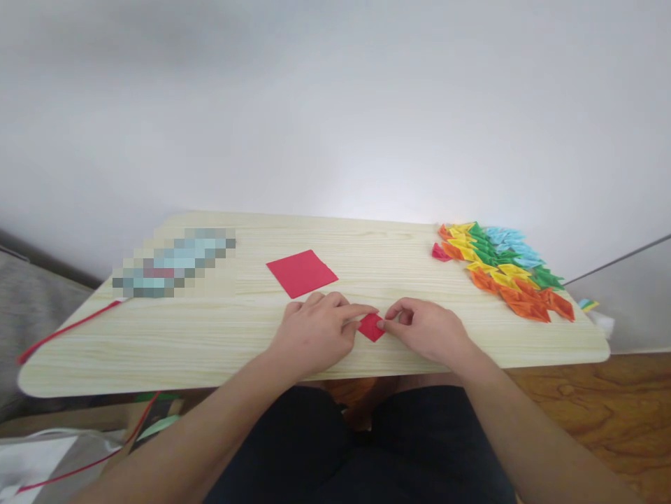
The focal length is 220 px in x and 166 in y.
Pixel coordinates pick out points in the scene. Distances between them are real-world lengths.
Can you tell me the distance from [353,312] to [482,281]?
268 mm

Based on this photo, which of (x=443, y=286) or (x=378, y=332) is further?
(x=443, y=286)

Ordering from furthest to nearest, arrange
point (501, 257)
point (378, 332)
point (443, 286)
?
point (501, 257) → point (443, 286) → point (378, 332)

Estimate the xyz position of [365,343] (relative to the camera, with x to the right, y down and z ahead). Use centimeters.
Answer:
(4.4, 17.3, 31.1)

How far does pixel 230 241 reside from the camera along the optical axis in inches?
17.24

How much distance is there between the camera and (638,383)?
2.556 feet

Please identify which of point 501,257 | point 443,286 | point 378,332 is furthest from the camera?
point 501,257

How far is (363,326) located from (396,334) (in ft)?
0.197

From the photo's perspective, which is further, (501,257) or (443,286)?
(501,257)

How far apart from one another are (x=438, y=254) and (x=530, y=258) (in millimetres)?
220

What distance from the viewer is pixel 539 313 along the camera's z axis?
1.069 ft

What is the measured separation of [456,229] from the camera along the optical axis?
0.479m

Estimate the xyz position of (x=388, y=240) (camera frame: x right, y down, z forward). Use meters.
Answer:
(0.115, -0.033, 0.460)

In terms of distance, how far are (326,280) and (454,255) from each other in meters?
0.272

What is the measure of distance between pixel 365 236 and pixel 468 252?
225 millimetres

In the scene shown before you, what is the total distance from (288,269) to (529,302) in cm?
43.7

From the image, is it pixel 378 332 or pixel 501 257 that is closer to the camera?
pixel 378 332

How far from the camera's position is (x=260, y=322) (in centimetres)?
35.9

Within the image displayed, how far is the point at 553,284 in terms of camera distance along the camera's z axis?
0.371 meters

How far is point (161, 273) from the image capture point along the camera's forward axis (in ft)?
1.305

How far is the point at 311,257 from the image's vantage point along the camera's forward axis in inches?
16.92

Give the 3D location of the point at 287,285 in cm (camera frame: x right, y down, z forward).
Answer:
(-7.4, 7.2, 38.0)

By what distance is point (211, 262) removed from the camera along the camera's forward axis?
1.388ft
